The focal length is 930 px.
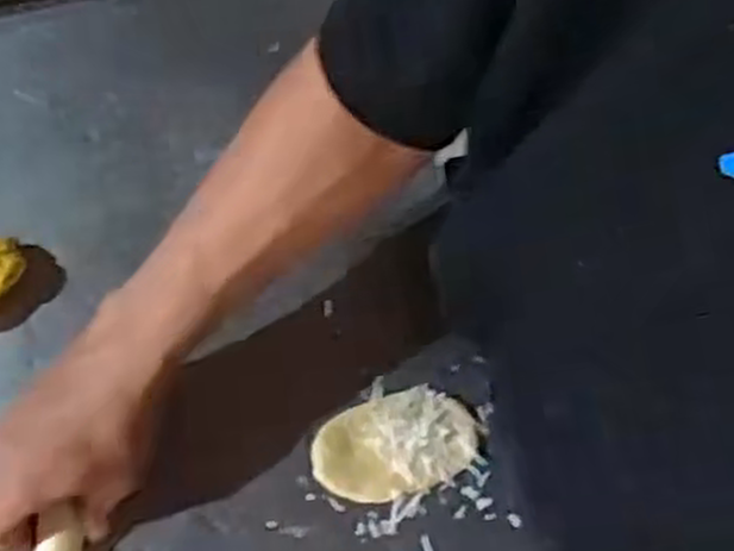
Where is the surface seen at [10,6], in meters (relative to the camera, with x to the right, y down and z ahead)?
(-0.258, -0.194, 0.634)

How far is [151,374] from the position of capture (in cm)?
45.8

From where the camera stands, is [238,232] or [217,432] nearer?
[238,232]

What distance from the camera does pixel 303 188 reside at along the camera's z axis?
42.9 cm

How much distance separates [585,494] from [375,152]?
10.14 inches

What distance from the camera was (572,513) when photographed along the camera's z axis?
0.561 meters

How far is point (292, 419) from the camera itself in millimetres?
570

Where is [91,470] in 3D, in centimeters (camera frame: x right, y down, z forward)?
(-14.1, 9.9, 47.0)

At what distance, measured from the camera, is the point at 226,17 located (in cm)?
63.0

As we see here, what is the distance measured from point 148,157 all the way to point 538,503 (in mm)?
322

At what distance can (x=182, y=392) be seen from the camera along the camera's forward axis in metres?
0.562

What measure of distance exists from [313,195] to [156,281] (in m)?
0.091

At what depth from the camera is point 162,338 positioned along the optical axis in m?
0.454

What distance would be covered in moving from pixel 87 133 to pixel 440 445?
300mm

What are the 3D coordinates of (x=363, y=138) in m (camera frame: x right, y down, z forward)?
(-0.002, -0.062, 0.421)

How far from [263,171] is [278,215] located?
0.072 feet

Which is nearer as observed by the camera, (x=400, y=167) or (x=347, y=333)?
(x=400, y=167)

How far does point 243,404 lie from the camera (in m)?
0.567

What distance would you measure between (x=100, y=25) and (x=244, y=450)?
30.2 centimetres

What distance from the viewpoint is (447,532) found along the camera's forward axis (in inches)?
21.94

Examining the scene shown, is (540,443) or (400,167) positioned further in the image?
(540,443)
